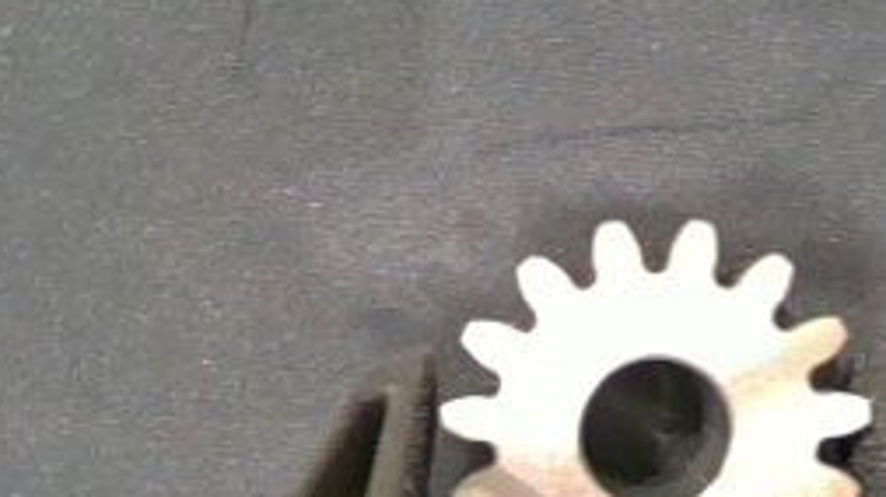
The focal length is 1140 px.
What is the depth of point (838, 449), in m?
0.122
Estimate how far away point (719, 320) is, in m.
0.109
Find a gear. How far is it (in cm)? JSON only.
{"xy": [653, 425], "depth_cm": 13.3}
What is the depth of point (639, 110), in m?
0.132
